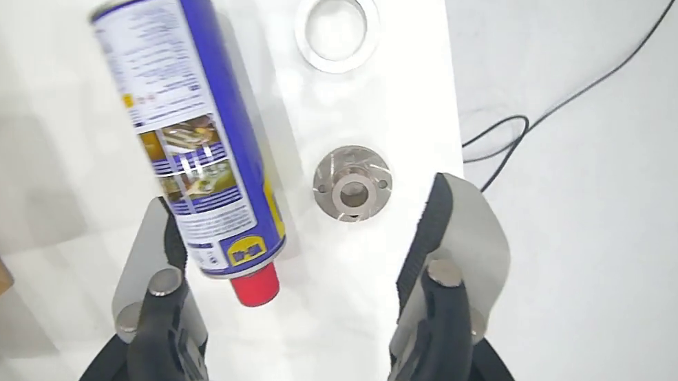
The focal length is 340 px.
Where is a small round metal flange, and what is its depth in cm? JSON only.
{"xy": [330, 177], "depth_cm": 23.2}
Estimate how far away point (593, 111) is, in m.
0.752
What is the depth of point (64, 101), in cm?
24.2
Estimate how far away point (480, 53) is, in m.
0.730
